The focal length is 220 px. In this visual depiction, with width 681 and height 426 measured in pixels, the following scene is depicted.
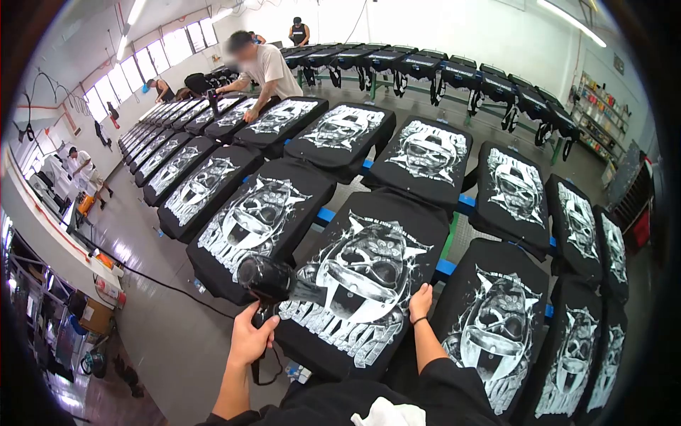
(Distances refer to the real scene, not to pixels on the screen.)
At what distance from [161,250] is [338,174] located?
1.951 metres

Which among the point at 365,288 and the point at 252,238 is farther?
the point at 252,238

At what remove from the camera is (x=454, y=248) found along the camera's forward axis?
1463 mm

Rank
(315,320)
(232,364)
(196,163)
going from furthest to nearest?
(196,163) > (315,320) > (232,364)

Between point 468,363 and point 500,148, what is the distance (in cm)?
109.8

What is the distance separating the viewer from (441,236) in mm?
714

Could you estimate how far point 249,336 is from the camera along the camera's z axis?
0.321 m

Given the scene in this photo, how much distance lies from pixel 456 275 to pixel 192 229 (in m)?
1.121

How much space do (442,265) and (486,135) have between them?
2865 mm

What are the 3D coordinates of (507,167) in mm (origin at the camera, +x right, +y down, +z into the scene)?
(916, -245, 865)

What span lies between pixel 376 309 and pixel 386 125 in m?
1.042

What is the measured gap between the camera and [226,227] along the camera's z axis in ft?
2.796

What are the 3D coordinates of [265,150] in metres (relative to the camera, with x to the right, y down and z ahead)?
(-0.398, -0.362, 1.182)

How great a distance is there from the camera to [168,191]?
1110mm

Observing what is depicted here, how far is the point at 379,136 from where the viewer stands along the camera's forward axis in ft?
3.928

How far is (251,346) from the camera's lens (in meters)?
0.313

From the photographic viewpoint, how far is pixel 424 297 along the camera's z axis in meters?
0.555

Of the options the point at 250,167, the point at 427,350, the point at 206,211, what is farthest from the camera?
the point at 250,167

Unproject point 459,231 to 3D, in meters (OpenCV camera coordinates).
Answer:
(1.068, 0.153, 1.638)

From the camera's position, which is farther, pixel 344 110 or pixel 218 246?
pixel 344 110

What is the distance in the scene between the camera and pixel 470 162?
93.60 inches

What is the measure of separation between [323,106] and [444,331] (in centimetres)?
149.5

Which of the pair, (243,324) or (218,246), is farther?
(218,246)
